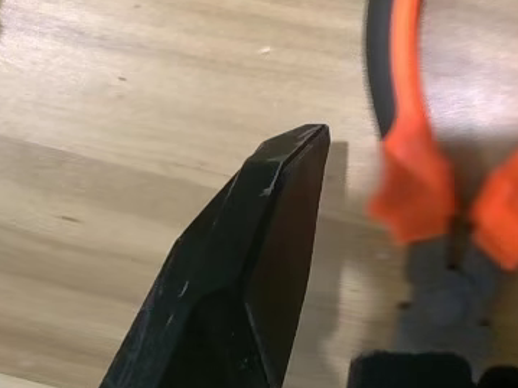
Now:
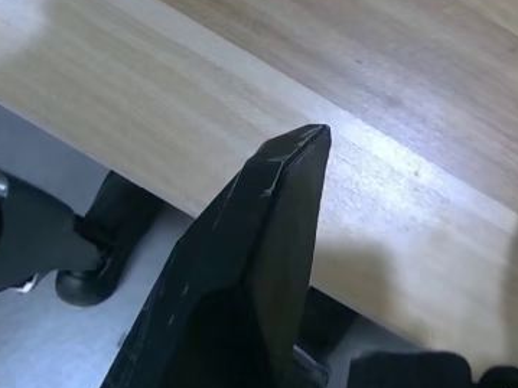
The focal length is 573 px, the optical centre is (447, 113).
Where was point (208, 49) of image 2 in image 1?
out of view
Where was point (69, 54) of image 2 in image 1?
out of view
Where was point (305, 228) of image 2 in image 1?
on the gripper
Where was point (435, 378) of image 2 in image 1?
on the gripper
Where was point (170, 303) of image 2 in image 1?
on the gripper
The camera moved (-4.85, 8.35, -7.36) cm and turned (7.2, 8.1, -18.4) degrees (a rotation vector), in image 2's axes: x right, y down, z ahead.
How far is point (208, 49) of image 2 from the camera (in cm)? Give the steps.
Match in image 1: out of view, so can't triangulate
Depth by eye ≈ 18.7 cm
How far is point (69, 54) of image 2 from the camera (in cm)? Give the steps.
Match in image 1: out of view, so can't triangulate
Depth by eye ≈ 18.1 cm
